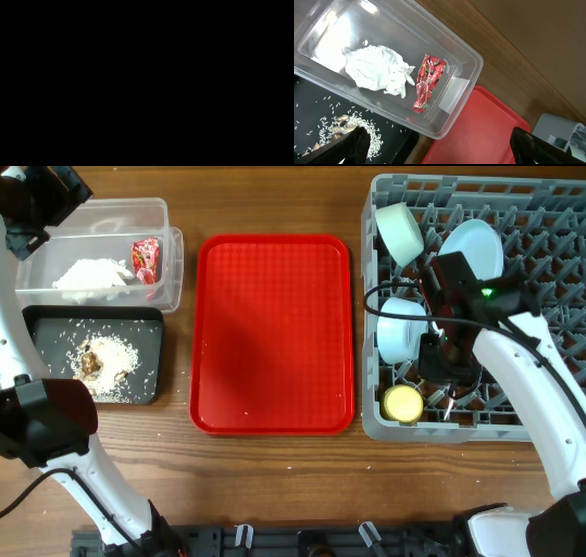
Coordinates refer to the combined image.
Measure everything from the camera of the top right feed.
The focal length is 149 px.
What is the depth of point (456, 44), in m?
0.29
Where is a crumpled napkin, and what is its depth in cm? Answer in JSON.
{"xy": [376, 70], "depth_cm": 29.3}
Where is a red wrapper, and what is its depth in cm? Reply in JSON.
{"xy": [427, 82], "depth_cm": 34.6}
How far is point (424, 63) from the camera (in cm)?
34.9
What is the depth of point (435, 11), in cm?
36.6
